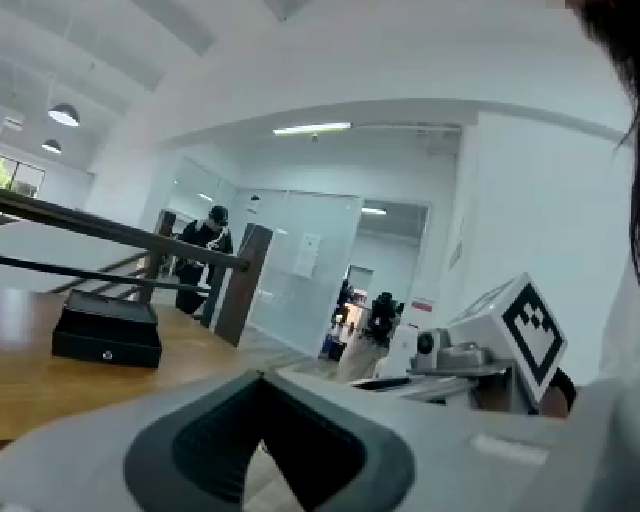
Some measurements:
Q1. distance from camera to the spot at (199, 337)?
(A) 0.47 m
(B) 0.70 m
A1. B

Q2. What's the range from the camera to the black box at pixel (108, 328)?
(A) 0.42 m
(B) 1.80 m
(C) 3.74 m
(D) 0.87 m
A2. A

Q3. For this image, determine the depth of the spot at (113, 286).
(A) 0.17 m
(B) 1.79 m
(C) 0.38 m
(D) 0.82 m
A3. B

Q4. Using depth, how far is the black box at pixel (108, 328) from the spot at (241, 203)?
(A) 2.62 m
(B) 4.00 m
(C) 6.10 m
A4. B

